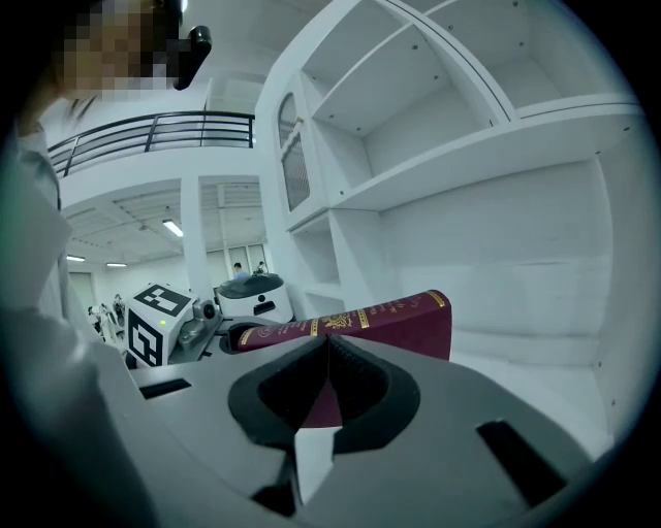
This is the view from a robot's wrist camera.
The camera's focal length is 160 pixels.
**Question:** What's the z-distance of the spot at <448, 349> from the camera? (Unit: cm)
**Answer:** 13.0 cm

**Question:** Say which is nearer to the lens: the spot at <307, 271> or the spot at <223, 135>.
**Answer:** the spot at <307, 271>

**Question:** If you measured from the camera, would the spot at <282, 288> or the spot at <289, 227> be closer?
**Answer:** the spot at <289, 227>

**Question:** Tell me how far into the scene the spot at <255, 190> sits, measured from the camera. (Unit: cm)
**Answer:** 242.7 cm

